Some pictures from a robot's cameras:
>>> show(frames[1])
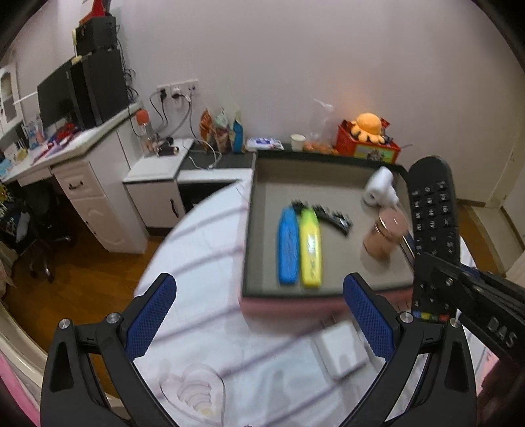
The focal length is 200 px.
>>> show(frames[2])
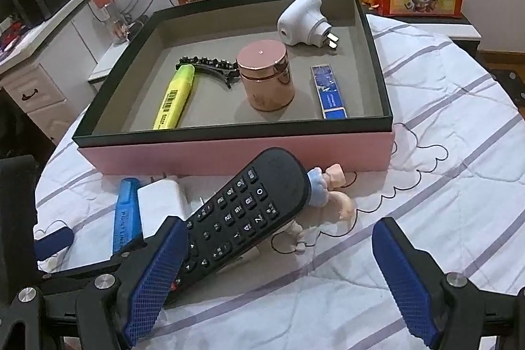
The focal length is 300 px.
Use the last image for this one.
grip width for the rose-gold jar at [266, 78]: 4.3 cm
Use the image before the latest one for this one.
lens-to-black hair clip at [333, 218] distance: 27.1 cm
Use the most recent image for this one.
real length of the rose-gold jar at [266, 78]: 6.7 cm
